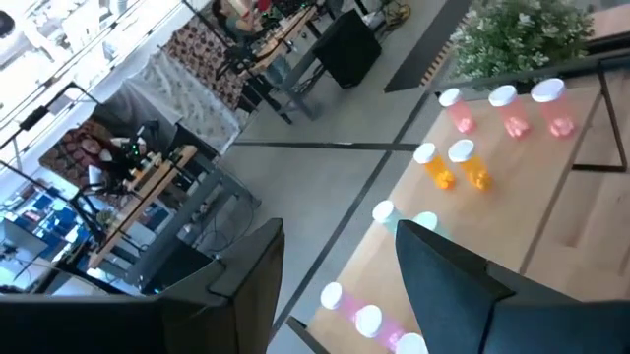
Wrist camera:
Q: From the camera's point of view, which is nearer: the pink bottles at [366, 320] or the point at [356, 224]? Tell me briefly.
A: the pink bottles at [366, 320]
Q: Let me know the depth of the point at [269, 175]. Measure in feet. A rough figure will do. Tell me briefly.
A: I'd say 11 ft.
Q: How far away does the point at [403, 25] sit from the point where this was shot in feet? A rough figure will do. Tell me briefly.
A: Roughly 12 ft.
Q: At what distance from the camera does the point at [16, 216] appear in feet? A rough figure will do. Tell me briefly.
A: Its depth is about 9 ft.
